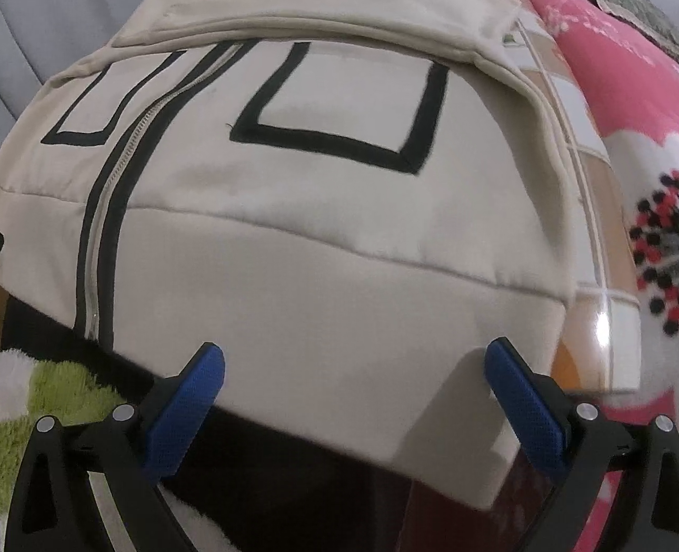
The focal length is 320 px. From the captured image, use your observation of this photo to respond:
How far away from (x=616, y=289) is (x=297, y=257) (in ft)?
0.514

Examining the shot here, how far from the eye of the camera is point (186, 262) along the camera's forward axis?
147 mm

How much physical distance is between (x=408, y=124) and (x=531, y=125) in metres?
0.076

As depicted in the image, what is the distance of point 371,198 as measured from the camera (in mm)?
145

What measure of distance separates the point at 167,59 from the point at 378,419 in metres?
0.323

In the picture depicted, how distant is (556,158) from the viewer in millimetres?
134

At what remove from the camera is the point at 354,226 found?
0.139 m

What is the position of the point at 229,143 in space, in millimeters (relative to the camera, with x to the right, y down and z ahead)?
(-63, -74, 165)

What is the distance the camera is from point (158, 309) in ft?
0.476

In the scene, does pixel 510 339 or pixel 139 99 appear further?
pixel 139 99

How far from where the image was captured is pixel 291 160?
160mm

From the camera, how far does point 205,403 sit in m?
0.093

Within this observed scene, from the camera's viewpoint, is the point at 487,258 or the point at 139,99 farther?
the point at 139,99

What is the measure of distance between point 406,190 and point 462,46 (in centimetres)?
14.2

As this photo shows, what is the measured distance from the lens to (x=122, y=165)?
0.160m

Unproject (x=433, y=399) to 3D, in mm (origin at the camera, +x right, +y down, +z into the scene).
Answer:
(35, 48, 114)

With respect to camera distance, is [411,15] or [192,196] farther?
[411,15]

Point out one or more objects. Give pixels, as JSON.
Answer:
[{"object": "pink floral blanket", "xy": [672, 224]}]
